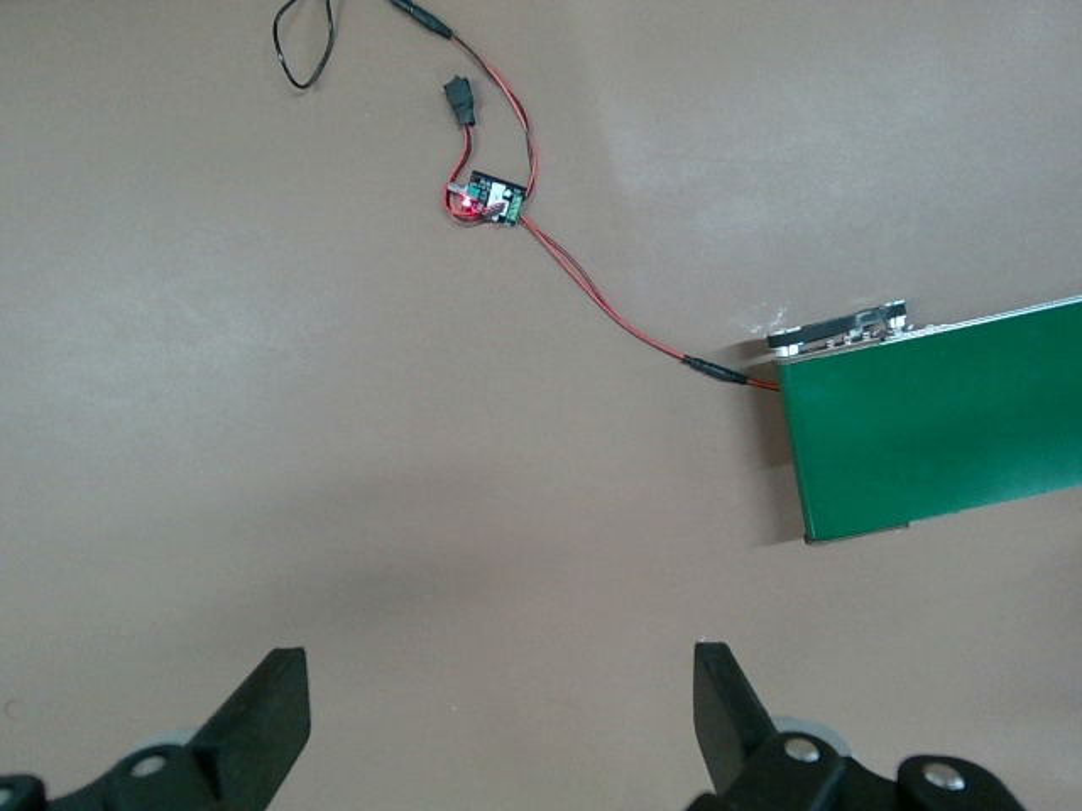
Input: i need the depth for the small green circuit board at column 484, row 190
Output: Depth: 557 mm.
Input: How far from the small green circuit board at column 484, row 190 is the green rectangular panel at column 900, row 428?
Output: I'd say 393 mm.
